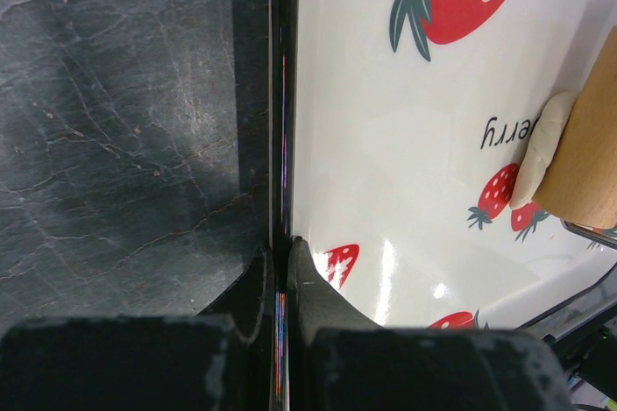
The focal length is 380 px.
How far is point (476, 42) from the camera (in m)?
0.160
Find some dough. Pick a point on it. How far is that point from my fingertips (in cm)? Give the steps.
Where the fingertips would meet: pixel (282, 249), depth ~ 14.9 cm
Dough: pixel (542, 157), depth ~ 20.5 cm
Ahead = object depth - fingertip depth = 20.5 - 14.9 = 5.6 cm
Right of the fingertips ~ 14.1 cm
Down from the fingertips ~ -4.3 cm
Total distance = sqrt(ahead**2 + right**2 + down**2) = sqrt(5.6**2 + 14.1**2 + (-4.3)**2) = 15.8 cm
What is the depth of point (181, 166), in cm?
12.3
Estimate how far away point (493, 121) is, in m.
0.189
